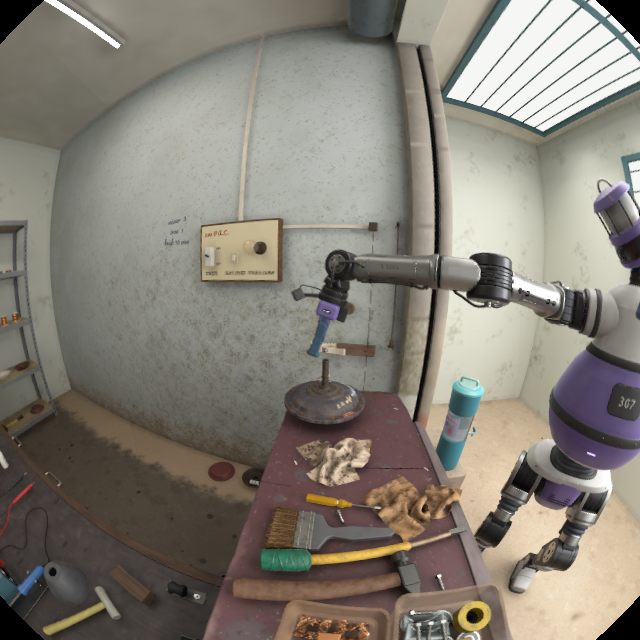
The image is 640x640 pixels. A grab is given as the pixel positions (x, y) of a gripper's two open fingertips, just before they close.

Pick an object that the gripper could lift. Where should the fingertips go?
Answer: [[127, 595], [141, 578]]

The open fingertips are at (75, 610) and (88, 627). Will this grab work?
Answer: Yes

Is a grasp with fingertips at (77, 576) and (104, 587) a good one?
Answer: No

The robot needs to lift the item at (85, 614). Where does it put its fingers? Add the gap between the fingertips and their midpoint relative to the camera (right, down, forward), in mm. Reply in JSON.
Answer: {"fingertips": [[81, 607], [94, 624]], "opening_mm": 47, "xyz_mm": [-419, 533, 63]}

